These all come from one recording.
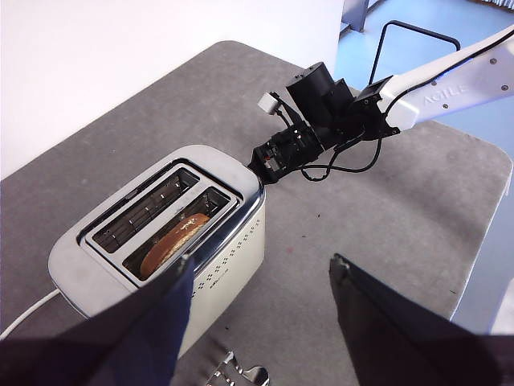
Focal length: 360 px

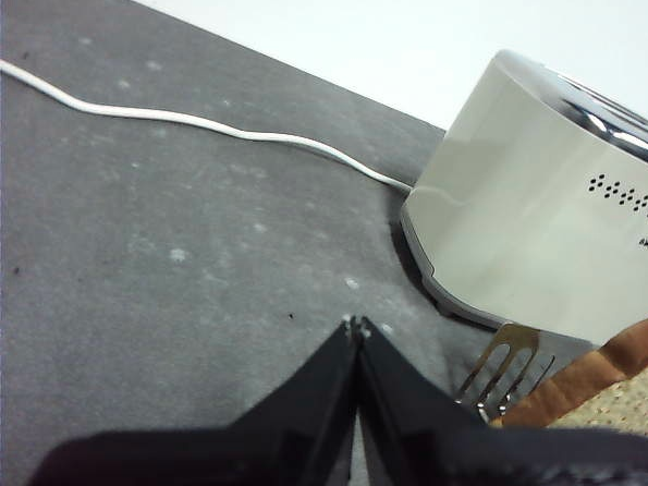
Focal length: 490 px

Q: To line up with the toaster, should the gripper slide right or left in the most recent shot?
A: right
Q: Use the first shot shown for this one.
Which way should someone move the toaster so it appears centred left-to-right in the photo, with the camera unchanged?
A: right
